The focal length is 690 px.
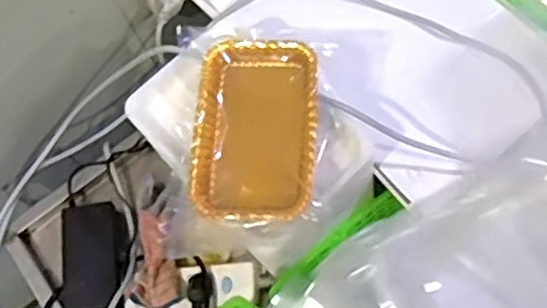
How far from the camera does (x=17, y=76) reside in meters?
0.94

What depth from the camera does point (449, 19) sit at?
833 mm

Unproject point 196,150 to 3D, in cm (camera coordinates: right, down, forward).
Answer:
(-7.5, -0.4, 69.9)

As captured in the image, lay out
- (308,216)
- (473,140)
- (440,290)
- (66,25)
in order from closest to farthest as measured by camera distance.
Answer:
(440,290) < (308,216) < (473,140) < (66,25)

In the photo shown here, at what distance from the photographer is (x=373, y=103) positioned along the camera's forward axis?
2.673 ft

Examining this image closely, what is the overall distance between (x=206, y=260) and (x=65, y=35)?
0.33 meters

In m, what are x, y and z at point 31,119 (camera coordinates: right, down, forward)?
(-0.327, -0.049, 0.993)

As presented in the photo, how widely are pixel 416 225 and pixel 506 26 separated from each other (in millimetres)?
450

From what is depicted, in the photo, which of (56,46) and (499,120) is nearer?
(499,120)

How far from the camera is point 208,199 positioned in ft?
2.27

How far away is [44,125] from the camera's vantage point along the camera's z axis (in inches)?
39.72

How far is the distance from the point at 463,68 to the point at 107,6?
17.47 inches

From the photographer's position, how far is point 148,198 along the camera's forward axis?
905 millimetres

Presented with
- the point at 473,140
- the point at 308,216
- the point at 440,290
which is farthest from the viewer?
the point at 473,140

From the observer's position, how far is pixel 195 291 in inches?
33.68

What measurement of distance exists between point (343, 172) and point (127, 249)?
0.34 meters

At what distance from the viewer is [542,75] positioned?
2.628 feet

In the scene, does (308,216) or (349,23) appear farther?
(349,23)

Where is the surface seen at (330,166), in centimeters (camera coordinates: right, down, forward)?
(5.9, 1.3, 71.5)

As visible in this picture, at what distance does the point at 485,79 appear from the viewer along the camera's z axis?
2.659 ft

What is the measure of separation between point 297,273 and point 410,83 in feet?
0.86

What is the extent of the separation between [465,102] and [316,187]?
226 millimetres

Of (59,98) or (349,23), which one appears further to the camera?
(59,98)
